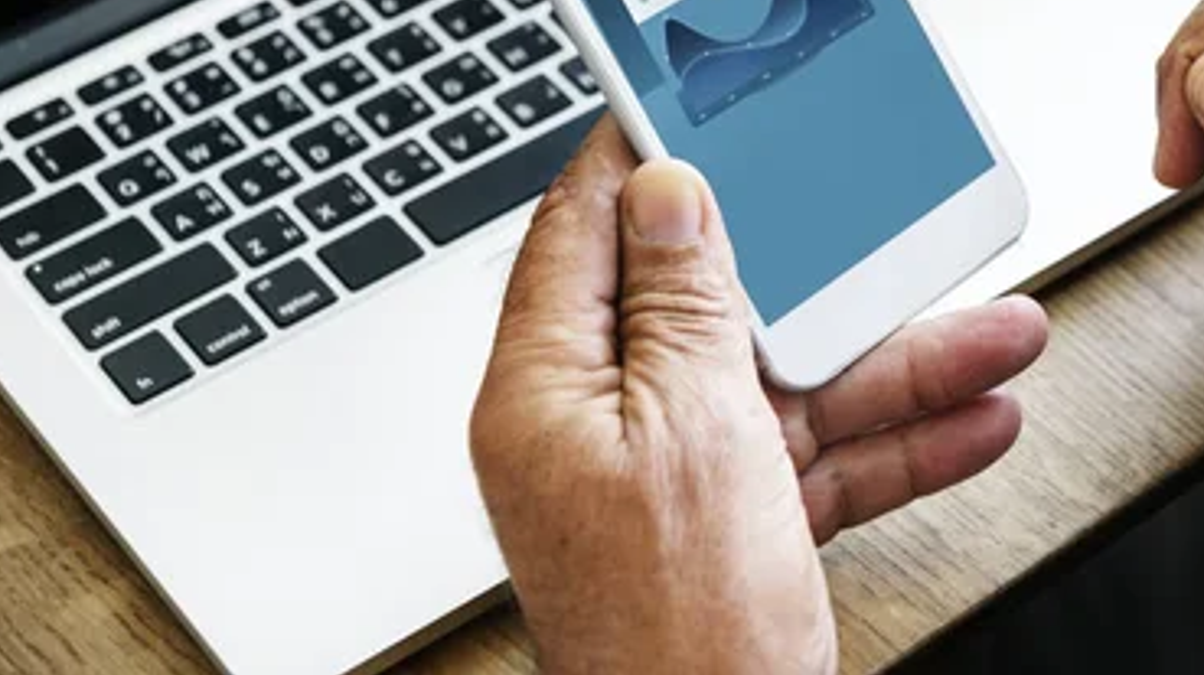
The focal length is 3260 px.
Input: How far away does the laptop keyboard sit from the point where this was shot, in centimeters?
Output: Roughly 76.4 cm.
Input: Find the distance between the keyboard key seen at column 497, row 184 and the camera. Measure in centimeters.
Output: Roughly 75.4 cm.
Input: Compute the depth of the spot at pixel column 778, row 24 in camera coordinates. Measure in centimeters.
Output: Roughly 70.8 cm.
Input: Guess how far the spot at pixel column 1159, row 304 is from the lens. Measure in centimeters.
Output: Roughly 75.1 cm.
